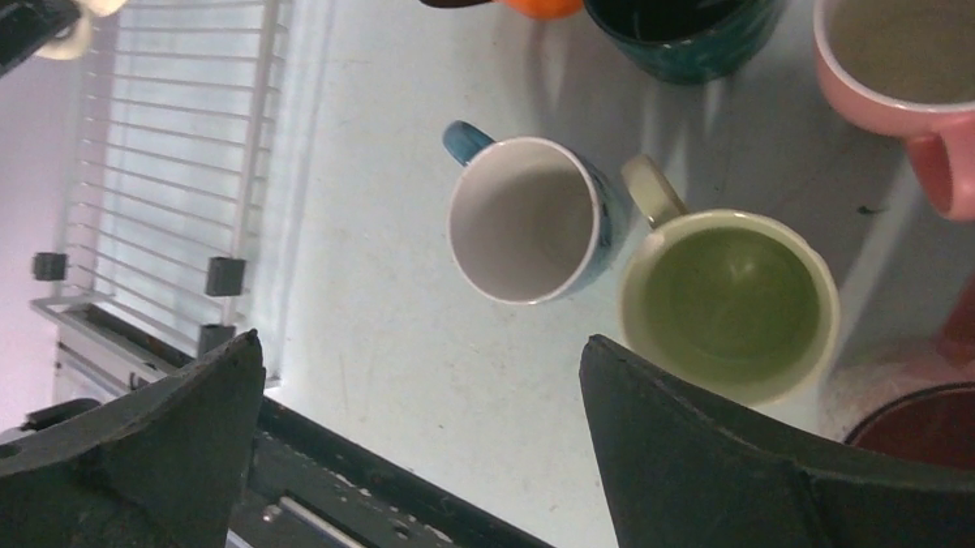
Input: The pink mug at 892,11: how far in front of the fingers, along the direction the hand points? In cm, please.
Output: Looking down the gripper's axis, the fingertips are behind the pink mug at 892,11 by 18.6 centimeters.
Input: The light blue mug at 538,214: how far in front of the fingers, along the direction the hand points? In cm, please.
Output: Looking down the gripper's axis, the fingertips are behind the light blue mug at 538,214 by 17.4 centimeters.
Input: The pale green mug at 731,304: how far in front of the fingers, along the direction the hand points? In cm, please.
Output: Looking down the gripper's axis, the fingertips are behind the pale green mug at 731,304 by 10.5 centimeters.
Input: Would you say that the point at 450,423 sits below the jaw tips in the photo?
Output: Yes.
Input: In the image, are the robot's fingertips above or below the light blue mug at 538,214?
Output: The robot's fingertips appear below the light blue mug at 538,214 in the image.
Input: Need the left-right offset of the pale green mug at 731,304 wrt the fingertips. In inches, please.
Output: Laterally, the pale green mug at 731,304 lies away from the gripper tips by 6.8 inches right.
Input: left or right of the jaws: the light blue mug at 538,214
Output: With the gripper as reference, the light blue mug at 538,214 sits to the right.
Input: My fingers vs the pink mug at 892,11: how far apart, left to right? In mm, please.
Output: Laterally, the pink mug at 892,11 lies away from the gripper tips by 225 millimeters right.
